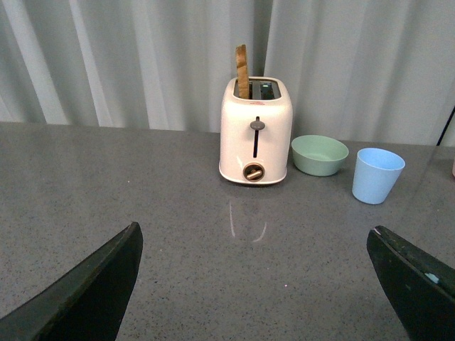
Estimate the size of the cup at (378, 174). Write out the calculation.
Actual size: about 10.5 cm
Edges: (374, 203), (382, 149)
Size in the image = sqrt((382 - 374)^2 + (203 - 149)^2) = 55 px
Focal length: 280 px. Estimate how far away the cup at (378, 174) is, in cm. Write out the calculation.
Distance = focal length * actual size / size in the image = 280 * 10.5 / 55 = 53.5 cm
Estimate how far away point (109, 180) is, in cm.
57.7
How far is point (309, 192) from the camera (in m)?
0.548
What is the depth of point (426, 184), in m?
0.582
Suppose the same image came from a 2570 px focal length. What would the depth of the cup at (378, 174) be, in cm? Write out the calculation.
Distance = focal length * actual size / size in the image = 2570 * 10.5 / 55 = 490.6 cm
